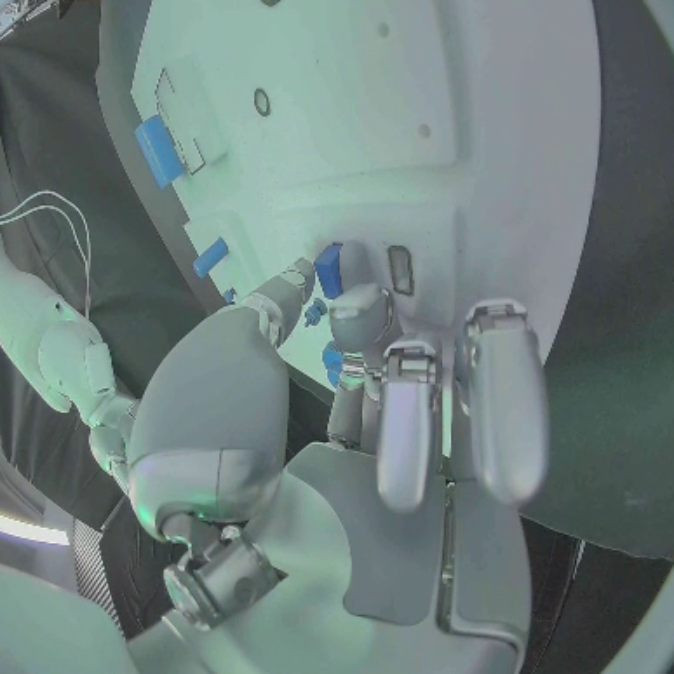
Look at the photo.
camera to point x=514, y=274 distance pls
Depth: 81 mm.
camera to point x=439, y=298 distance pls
Depth: 107 mm.
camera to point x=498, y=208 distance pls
Depth: 71 mm.
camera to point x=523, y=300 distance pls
Depth: 84 mm.
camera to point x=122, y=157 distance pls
Depth: 344 mm.
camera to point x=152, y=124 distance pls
Depth: 145 mm.
